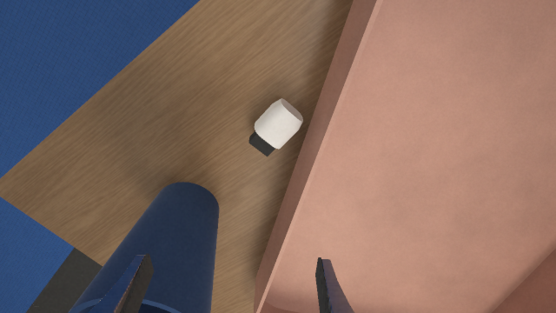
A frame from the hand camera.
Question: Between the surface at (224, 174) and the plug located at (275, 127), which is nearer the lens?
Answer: The plug located at (275, 127).

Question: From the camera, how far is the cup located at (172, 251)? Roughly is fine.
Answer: 16 centimetres.

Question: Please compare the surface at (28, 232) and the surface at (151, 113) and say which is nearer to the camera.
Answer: The surface at (151, 113).

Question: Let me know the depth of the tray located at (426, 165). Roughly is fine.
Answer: 21 centimetres.

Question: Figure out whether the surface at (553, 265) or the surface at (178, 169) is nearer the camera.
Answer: The surface at (178, 169).

